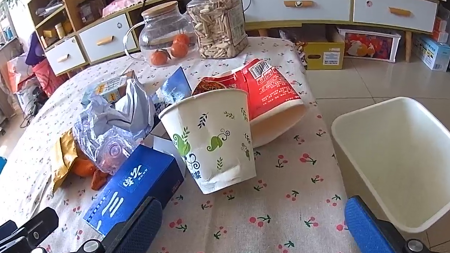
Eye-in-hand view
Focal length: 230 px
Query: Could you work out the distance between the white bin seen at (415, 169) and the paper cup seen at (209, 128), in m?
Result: around 0.457 m
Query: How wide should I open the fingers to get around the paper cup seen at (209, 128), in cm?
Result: around 6.7 cm
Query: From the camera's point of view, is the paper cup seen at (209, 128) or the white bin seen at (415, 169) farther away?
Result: the white bin
